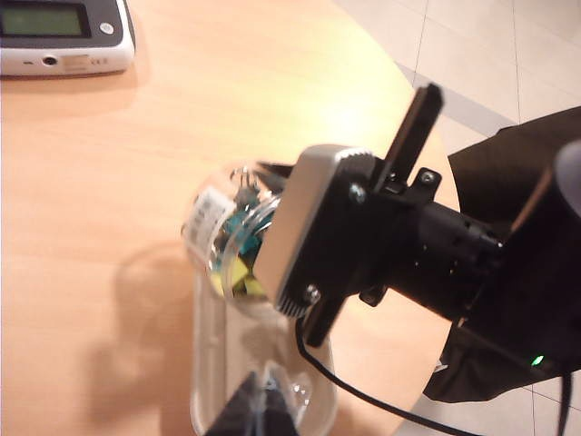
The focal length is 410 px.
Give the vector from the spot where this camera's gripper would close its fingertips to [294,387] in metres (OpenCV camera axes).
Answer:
(0.006, 0.111, 0.271)

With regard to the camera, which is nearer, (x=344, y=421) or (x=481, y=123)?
(x=344, y=421)

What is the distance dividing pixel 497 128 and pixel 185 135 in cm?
193.2

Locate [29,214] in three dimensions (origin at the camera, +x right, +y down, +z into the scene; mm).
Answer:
(-238, -4, 367)

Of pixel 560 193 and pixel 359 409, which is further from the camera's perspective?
pixel 359 409

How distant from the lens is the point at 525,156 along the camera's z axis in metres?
0.746

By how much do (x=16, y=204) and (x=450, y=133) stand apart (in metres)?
1.809

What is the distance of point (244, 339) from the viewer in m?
0.375

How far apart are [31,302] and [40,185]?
0.361ft

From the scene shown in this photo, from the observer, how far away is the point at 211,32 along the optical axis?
21.51 inches

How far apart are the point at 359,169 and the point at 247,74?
0.417 meters

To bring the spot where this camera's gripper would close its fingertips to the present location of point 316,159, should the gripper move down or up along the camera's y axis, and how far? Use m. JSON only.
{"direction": "up", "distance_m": 0.061}

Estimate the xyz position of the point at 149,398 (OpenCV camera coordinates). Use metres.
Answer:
(-0.120, 0.144, 0.333)

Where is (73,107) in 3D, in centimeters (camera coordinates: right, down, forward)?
(-23.2, -11.5, 42.9)

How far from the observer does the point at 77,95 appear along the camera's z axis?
43.6 cm

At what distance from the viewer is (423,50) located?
209.5 centimetres

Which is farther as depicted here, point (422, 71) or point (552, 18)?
point (552, 18)

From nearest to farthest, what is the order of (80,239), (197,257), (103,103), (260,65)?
(197,257) < (80,239) < (103,103) < (260,65)

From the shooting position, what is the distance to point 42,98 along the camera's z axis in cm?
42.1

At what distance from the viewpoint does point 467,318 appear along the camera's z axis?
214mm

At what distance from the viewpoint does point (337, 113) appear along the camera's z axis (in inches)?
21.93

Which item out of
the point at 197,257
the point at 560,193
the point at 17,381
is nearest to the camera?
the point at 560,193

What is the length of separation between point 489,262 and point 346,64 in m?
0.477

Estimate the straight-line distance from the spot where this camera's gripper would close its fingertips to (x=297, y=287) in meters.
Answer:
0.070

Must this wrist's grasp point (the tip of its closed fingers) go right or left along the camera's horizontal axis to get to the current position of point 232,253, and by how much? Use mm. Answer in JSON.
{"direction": "left", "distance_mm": 31}

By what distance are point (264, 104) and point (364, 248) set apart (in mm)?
390

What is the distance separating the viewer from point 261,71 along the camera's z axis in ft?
1.789
